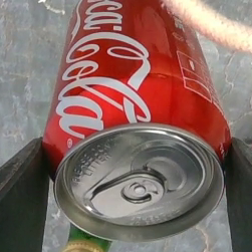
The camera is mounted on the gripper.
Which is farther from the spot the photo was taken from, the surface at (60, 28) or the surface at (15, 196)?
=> the surface at (60, 28)
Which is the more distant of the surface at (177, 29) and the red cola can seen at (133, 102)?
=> the surface at (177, 29)
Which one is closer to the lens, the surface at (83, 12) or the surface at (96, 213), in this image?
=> the surface at (96, 213)
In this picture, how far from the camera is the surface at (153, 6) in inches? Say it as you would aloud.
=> six inches
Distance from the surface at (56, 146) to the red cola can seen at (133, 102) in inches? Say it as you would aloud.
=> one inch
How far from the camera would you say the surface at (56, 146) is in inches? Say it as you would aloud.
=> five inches
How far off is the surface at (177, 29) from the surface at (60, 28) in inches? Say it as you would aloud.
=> nine inches
